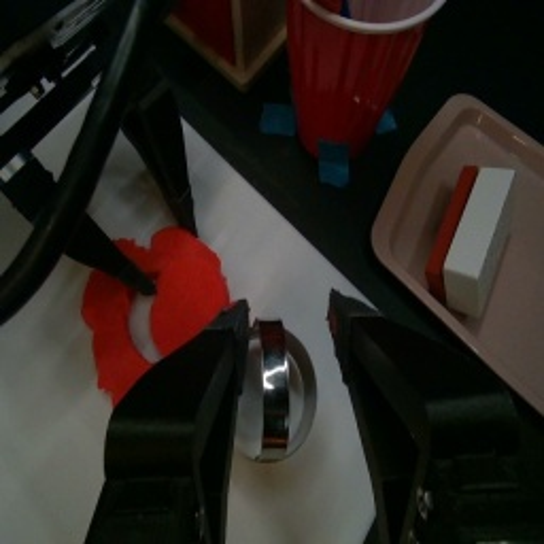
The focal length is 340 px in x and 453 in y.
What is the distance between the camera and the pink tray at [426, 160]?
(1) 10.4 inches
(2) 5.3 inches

(1) 10.4 inches

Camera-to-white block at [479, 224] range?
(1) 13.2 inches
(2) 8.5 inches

(2) 8.5 inches

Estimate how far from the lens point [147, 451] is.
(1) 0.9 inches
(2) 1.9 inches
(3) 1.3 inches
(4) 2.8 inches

(4) 2.8 inches

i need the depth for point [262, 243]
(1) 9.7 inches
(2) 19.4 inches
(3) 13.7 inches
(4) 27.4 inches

(1) 9.7 inches

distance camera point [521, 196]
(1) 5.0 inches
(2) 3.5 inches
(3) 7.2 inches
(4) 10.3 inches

(4) 10.3 inches

